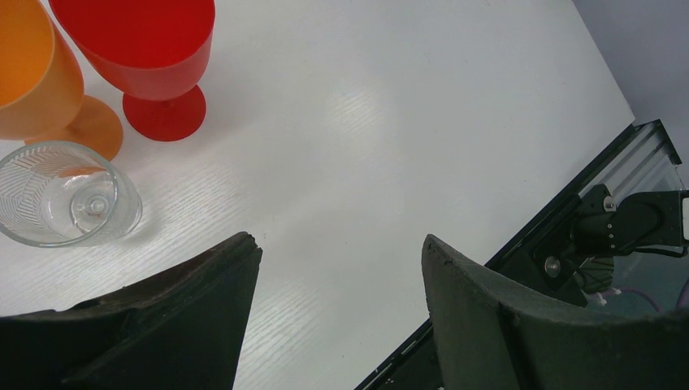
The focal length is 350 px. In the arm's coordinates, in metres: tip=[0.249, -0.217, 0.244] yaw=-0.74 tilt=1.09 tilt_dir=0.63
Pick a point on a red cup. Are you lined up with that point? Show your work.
Red cup: at (142, 38)
Going straight down, the gripper lands at: (266, 249)
Offset right in the picture ≈ -0.097 m
Offset up in the picture ≈ 0.116 m
Picture right, in the arm's axes = (cos(yaw), sin(yaw)) = (cos(-0.74), sin(-0.74)) = (0.738, -0.674)
Picture up, in the arm's axes = (-sin(yaw), cos(yaw)) = (0.674, 0.738)
Move = offset right × picture right + offset up × picture up = -0.097 × (0.738, -0.674) + 0.116 × (0.674, 0.738) = (0.007, 0.151) m
Goal = tip + move = (0.249, -0.217) + (0.007, 0.151) = (0.256, -0.066) m
Length of the move = √(0.007² + 0.151²) = 0.151 m
Lined up (within 0.02 m)? 0.151 ≥ 0.02, so no
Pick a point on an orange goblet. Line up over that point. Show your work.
Orange goblet: at (49, 111)
Going straight down, the gripper lands at: (266, 249)
Offset right in the picture ≈ -0.145 m
Offset up in the picture ≈ 0.074 m
Picture right, in the arm's axes = (cos(yaw), sin(yaw)) = (cos(-0.74), sin(-0.74)) = (0.738, -0.674)
Picture up, in the arm's axes = (-sin(yaw), cos(yaw)) = (0.674, 0.738)
Move = offset right × picture right + offset up × picture up = -0.145 × (0.738, -0.674) + 0.074 × (0.674, 0.738) = (-0.057, 0.152) m
Goal = tip + move = (0.249, -0.217) + (-0.057, 0.152) = (0.192, -0.065) m
Length of the move = √((-0.057)² + 0.152²) = 0.162 m
Lined up before the move (within 0.02 m)? 0.162 ≥ 0.02, so no
